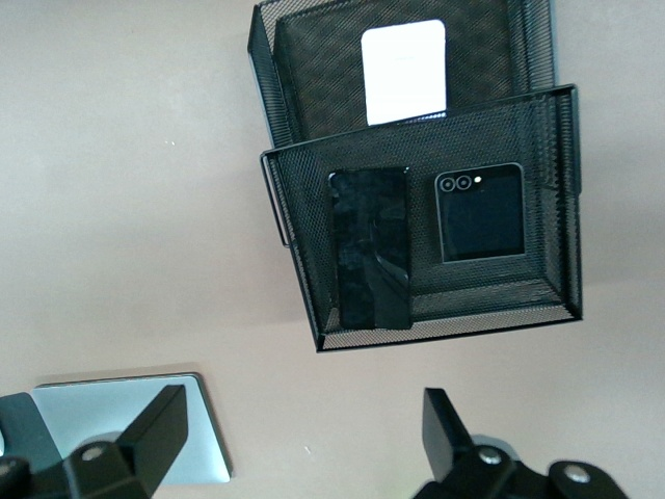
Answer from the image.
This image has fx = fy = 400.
The black phone at (x=479, y=200) is approximately 6.9 cm in width.
